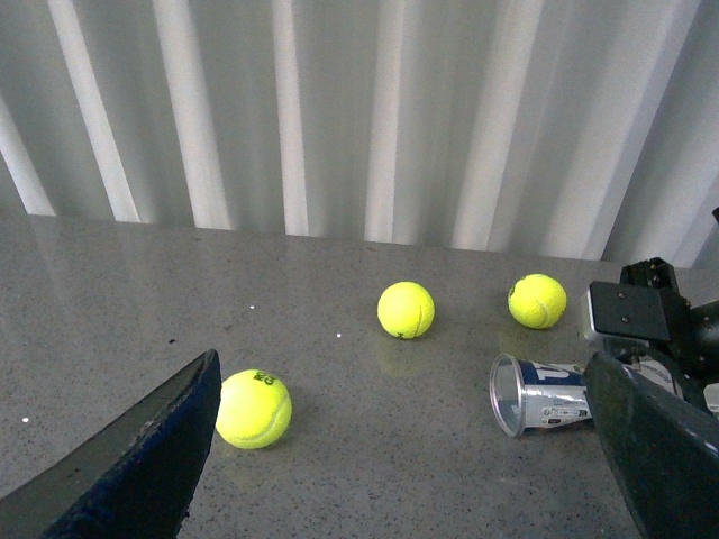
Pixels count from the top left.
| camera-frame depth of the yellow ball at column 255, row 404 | 36 centimetres |
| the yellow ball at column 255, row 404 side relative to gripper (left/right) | Left |
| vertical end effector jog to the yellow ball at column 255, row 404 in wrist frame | 20 centimetres down |
